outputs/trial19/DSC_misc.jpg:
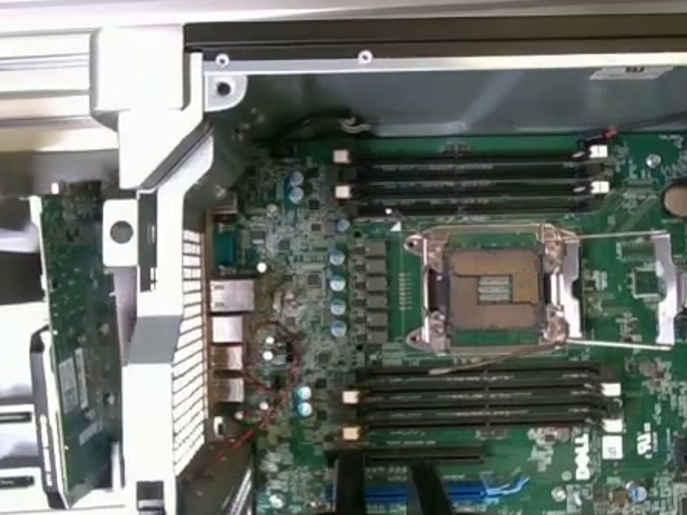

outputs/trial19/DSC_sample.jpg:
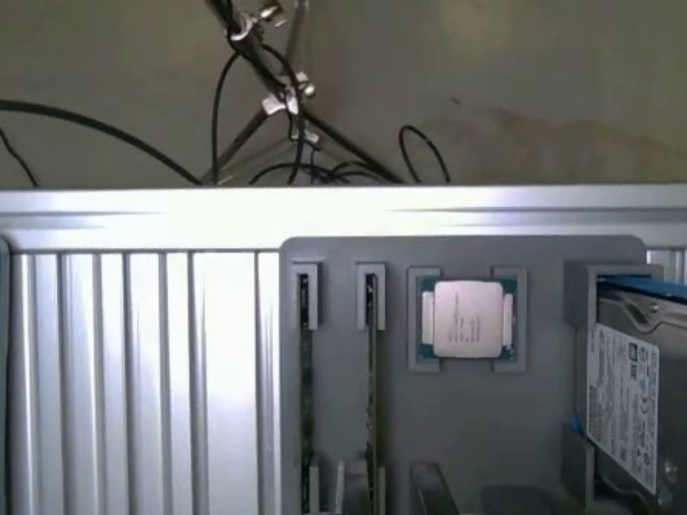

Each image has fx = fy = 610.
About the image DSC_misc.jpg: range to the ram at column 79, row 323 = 12.3 inches.
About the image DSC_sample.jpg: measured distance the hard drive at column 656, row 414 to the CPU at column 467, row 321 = 4.2 inches.
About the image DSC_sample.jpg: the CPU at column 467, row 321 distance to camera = 13.0 inches.
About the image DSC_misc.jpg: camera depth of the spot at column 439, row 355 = 14.0 inches.
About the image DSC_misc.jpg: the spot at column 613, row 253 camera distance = 14.2 inches.
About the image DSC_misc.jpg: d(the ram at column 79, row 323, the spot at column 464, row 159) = 9.2 inches.
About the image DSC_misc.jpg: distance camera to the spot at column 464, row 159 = 14.2 inches.
